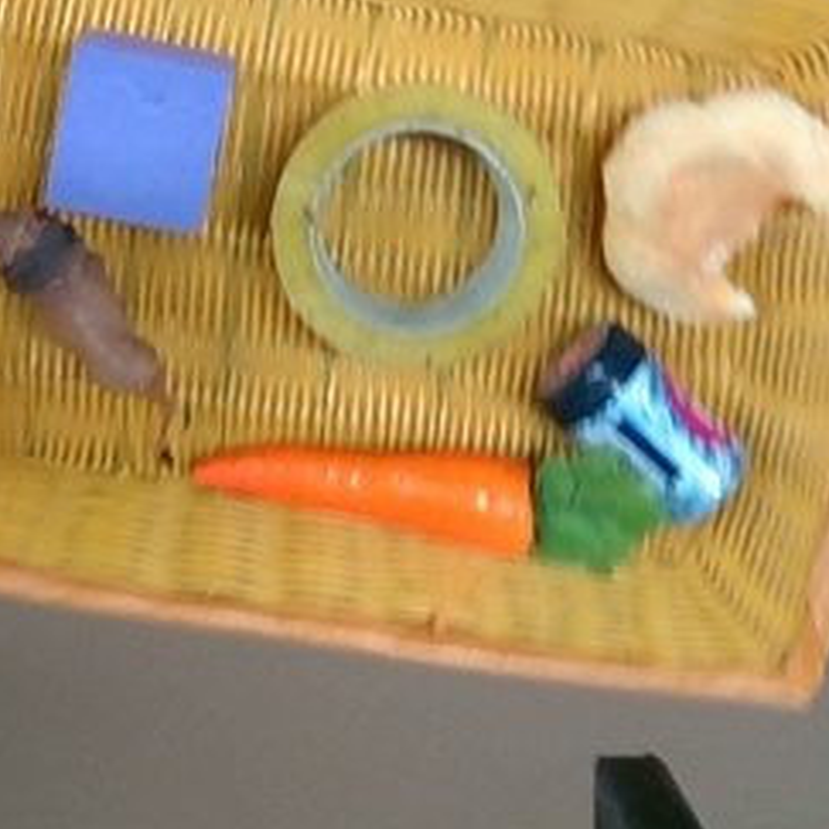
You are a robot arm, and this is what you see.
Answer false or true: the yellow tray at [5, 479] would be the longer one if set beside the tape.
True.
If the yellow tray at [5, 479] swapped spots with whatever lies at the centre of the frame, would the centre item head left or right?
Left.
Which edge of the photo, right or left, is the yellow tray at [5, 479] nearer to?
Left.
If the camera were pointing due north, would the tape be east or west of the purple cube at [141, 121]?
East.
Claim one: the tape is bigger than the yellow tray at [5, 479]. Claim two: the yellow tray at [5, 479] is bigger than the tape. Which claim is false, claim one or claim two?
Claim one.
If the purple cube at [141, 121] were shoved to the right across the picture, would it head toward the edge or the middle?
The middle.
